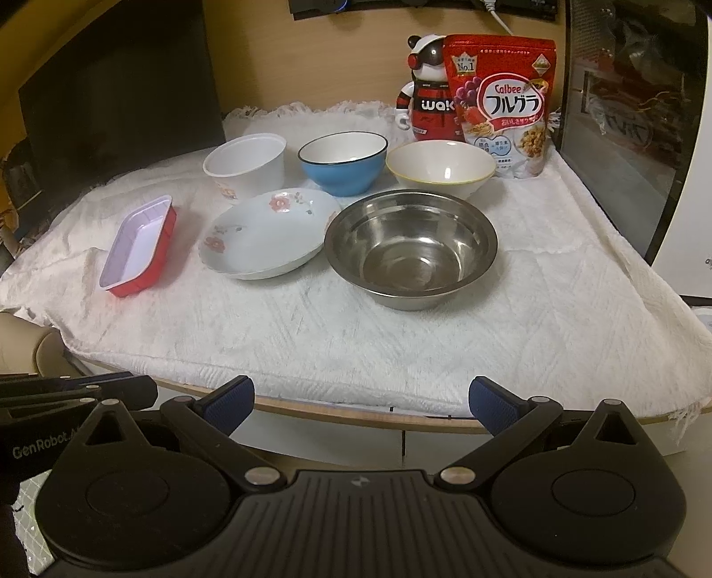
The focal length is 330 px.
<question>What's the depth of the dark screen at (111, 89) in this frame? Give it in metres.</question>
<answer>The camera is 0.464 metres from the dark screen at (111, 89).</answer>
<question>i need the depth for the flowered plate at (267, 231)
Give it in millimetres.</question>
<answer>Around 449 millimetres.</answer>
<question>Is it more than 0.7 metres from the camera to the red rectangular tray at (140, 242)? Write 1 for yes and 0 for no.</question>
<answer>0</answer>
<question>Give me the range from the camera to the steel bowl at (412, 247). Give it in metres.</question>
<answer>0.383 metres.</answer>
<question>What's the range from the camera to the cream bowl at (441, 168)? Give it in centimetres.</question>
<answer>Somewhere near 46.3 centimetres.</answer>
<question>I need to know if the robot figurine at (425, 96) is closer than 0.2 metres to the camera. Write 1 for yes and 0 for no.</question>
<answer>0</answer>
